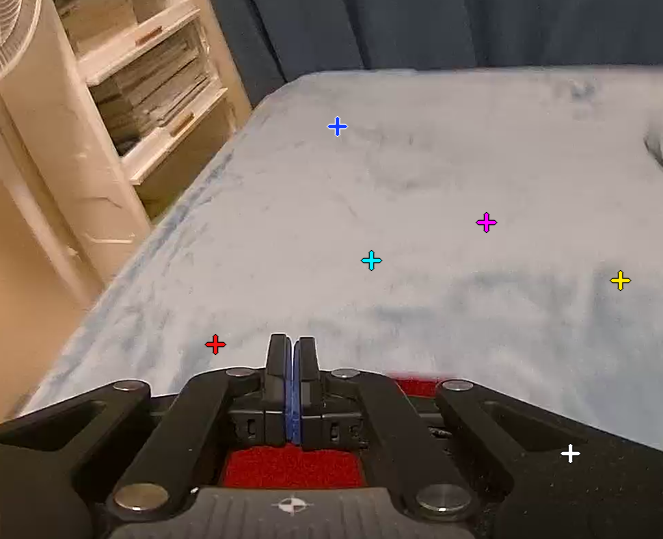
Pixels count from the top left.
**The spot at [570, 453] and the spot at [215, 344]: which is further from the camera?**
the spot at [215, 344]

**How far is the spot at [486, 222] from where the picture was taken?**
Approximately 705 millimeters.

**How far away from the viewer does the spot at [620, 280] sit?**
Estimated at 567 millimeters.

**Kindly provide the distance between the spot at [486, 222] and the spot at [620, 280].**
213 millimeters

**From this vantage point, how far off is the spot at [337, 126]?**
It's roughly 1001 millimeters from the lens.

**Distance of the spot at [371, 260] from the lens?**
694 millimeters or so.

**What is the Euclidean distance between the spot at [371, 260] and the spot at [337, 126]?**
Looks like 414 millimeters.

